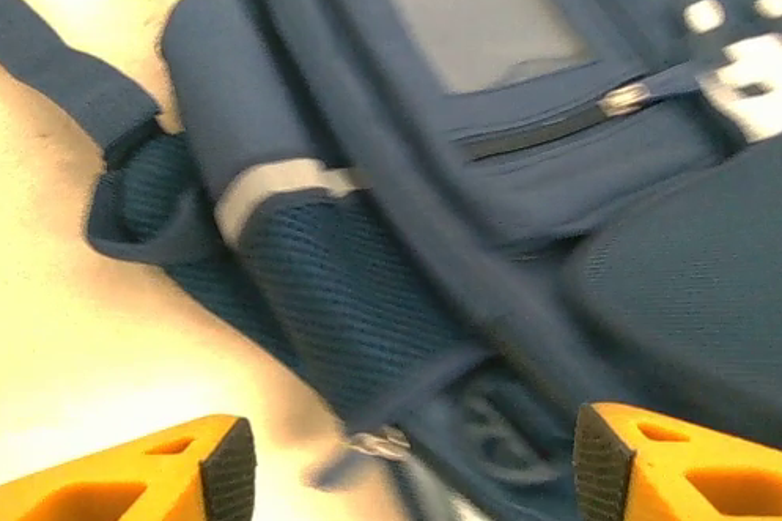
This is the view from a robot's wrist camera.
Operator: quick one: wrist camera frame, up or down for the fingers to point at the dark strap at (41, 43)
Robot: Up
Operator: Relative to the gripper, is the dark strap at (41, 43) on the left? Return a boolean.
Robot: True
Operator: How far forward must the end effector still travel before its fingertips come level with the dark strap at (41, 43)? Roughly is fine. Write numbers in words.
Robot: Sixteen centimetres
